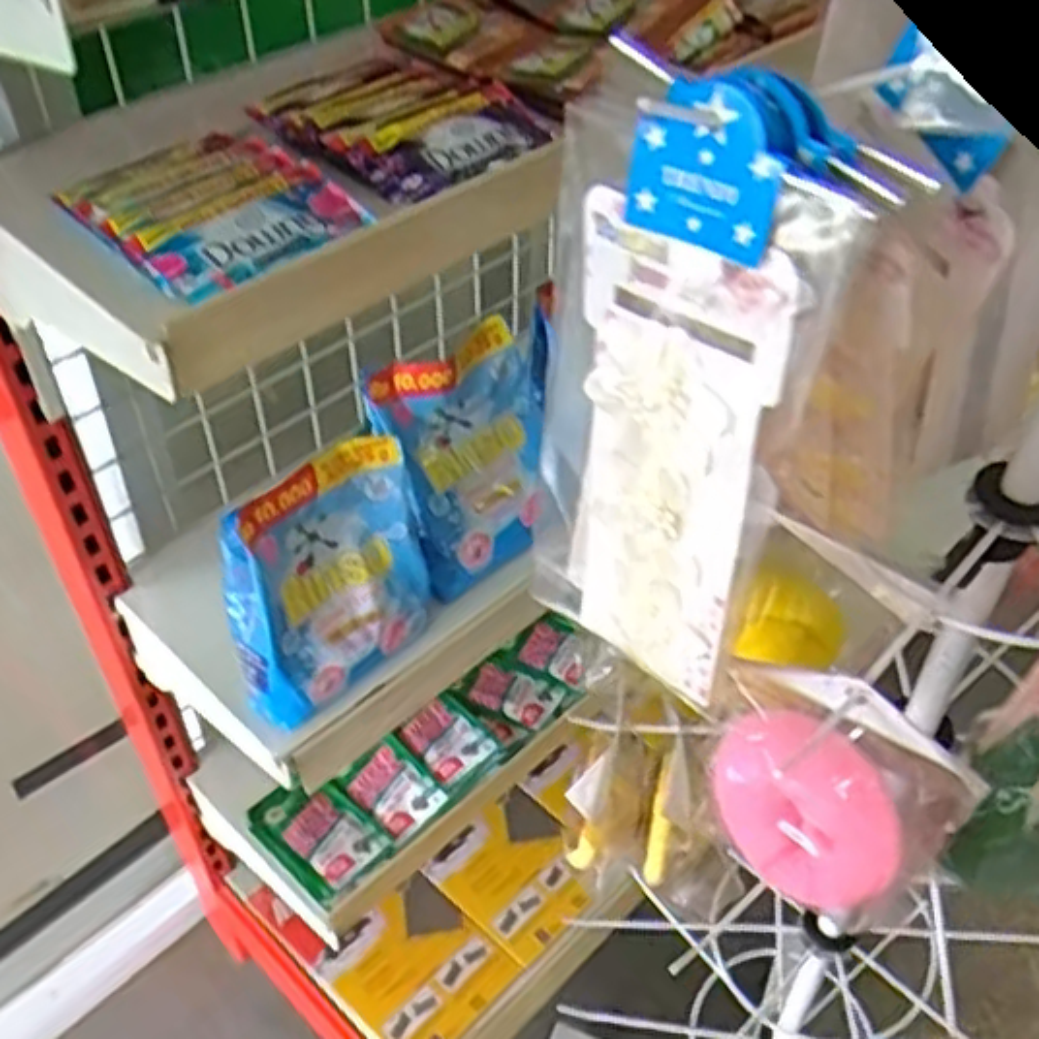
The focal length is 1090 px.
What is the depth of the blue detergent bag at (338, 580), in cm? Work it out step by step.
Opposite edges: (394, 438), (284, 729)
Physical span ≈ 21.1 cm
Apparent span = √((394 − 284)² + (729 − 438)²) = 311 px
Depth = focal length × physical span / apparent span = 1090 × 21.1 / 311 = 74.0 cm
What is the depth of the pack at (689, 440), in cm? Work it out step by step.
Opposite edges: (816, 186), (653, 678)
Physical span ≈ 18.0 cm
Apparent span = √((816 − 653)² + (678 − 186)²) = 518 px
Depth = focal length × physical span / apparent span = 1090 × 18.0 / 518 = 37.9 cm
